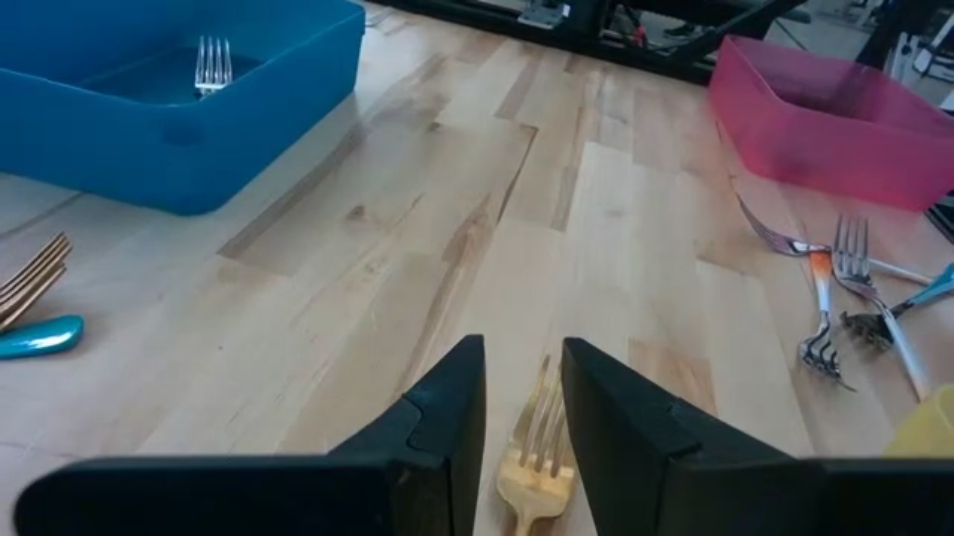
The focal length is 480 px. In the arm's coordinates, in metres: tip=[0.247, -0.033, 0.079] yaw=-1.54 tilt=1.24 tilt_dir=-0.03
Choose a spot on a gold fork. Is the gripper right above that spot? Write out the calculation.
Gold fork: at (538, 474)
Where the gripper would land: (459, 530)
Gap right in the image: about 0.028 m
Gap up in the image: about 0.018 m
Image right, in the arm's axes = (cos(yaw), sin(yaw)) = (cos(-1.54), sin(-1.54)) = (0.031, -1.000)
Image up, in the arm's axes = (-sin(yaw), cos(yaw)) = (1.000, 0.031)
Move = gap right * image right + gap up * image up = 0.028 * (0.031, -1.000) + 0.018 * (1.000, 0.031) = (0.019, -0.027) m
Goal = tip + move = (0.247, -0.033) + (0.019, -0.027) = (0.266, -0.060) m
Distance to move = sqrt(0.019^2 + (-0.027)^2) = 0.033 m
Lined up (within 0.02 m)? 0.033 >= 0.02, so no
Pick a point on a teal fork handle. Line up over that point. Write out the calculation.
Teal fork handle: at (48, 337)
Where the gripper would land: (459, 530)
Gap right in the image: about -0.170 m
Gap up in the image: about 0.058 m
Image right, in the arm's axes = (cos(yaw), sin(yaw)) = (cos(-1.54), sin(-1.54)) = (0.031, -1.000)
Image up, in the arm's axes = (-sin(yaw), cos(yaw)) = (1.000, 0.031)
Move = gap right * image right + gap up * image up = -0.170 * (0.031, -1.000) + 0.058 * (1.000, 0.031) = (0.053, 0.172) m
Goal = tip + move = (0.247, -0.033) + (0.053, 0.172) = (0.300, 0.139) m
Distance to move = sqrt(0.053^2 + 0.172^2) = 0.180 m
Already lined up (within 0.02 m)? 0.180 >= 0.02, so no
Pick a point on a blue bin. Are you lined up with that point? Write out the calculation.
Blue bin: at (111, 133)
Where the gripper would land: (459, 530)
Gap right in the image: about -0.186 m
Gap up in the image: about 0.149 m
Image right, in the arm's axes = (cos(yaw), sin(yaw)) = (cos(-1.54), sin(-1.54)) = (0.031, -1.000)
Image up, in the arm's axes = (-sin(yaw), cos(yaw)) = (1.000, 0.031)
Move = gap right * image right + gap up * image up = -0.186 * (0.031, -1.000) + 0.149 * (1.000, 0.031) = (0.143, 0.191) m
Goal = tip + move = (0.247, -0.033) + (0.143, 0.191) = (0.390, 0.158) m
Distance to move = sqrt(0.143^2 + 0.191^2) = 0.239 m
Lined up (within 0.02 m)? 0.239 >= 0.02, so no
